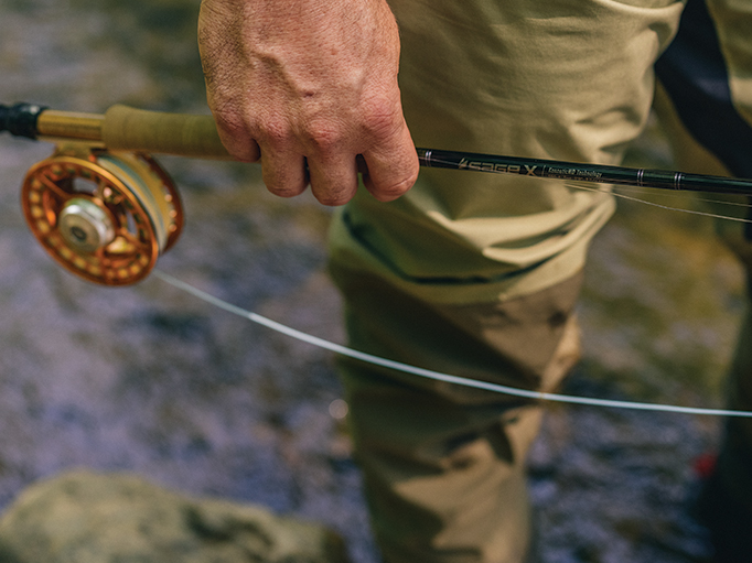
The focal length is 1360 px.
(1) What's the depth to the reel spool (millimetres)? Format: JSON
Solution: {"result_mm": 756}
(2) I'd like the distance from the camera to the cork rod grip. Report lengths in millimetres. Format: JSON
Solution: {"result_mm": 727}
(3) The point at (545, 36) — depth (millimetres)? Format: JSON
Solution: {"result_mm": 694}
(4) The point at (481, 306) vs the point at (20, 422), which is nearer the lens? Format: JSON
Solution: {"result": "point at (481, 306)"}
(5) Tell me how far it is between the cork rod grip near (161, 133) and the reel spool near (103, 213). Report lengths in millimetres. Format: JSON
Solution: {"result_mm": 65}
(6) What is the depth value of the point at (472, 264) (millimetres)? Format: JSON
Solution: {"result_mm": 774}
